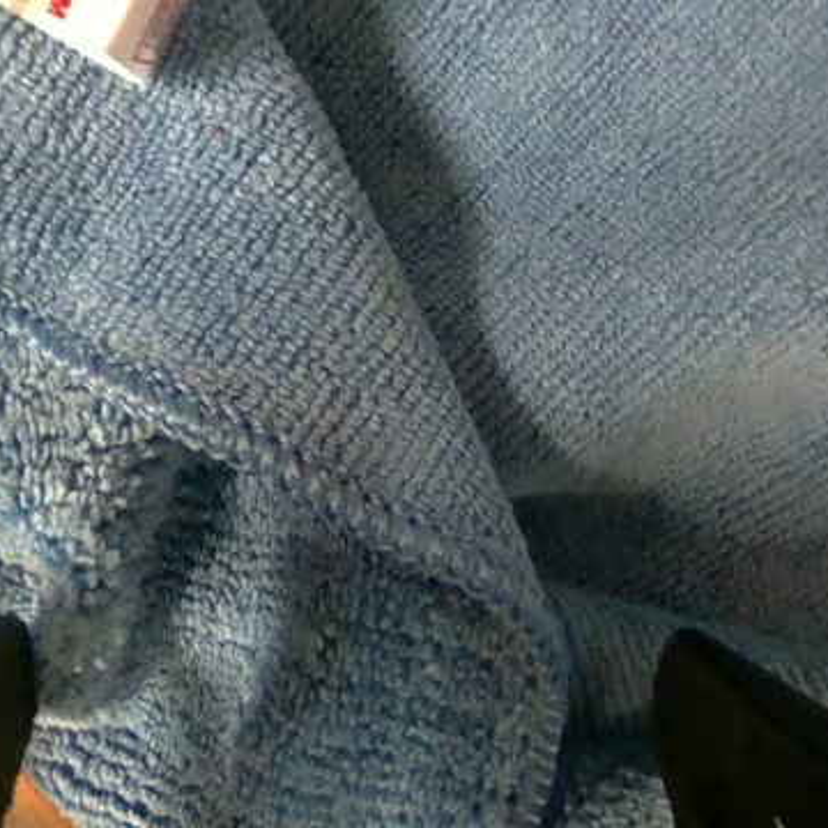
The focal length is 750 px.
gripper approach distance the small white tag at pixel (x=100, y=37) (centimetres): 1.9
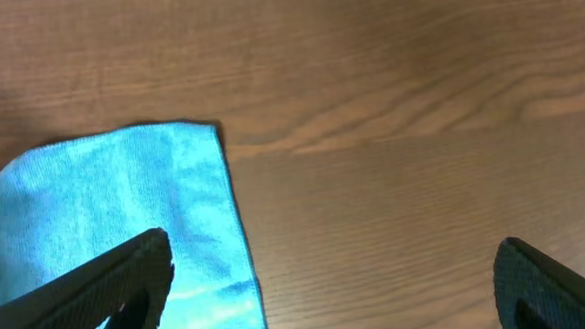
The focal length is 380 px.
gripper approach distance the cloth at pixel (x=98, y=187) (centimetres): 20.7
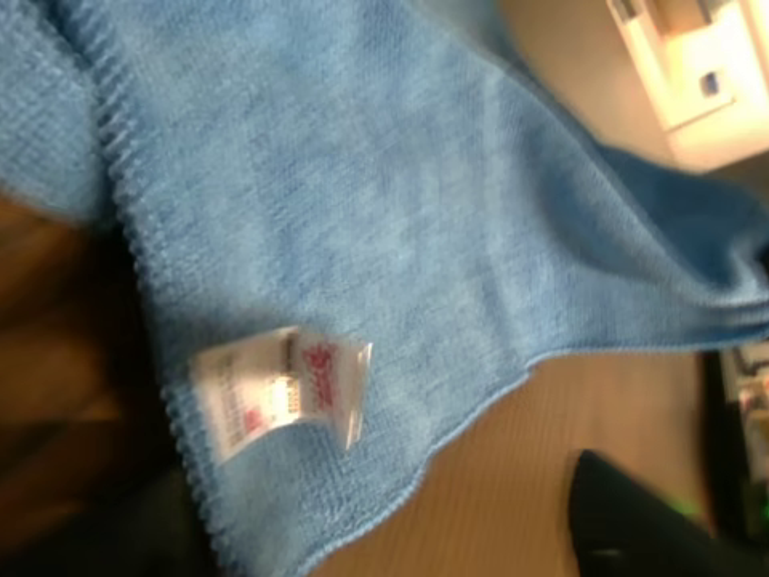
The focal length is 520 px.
gripper approach distance the cloth at pixel (x=366, y=193) (centimetres): 8.1
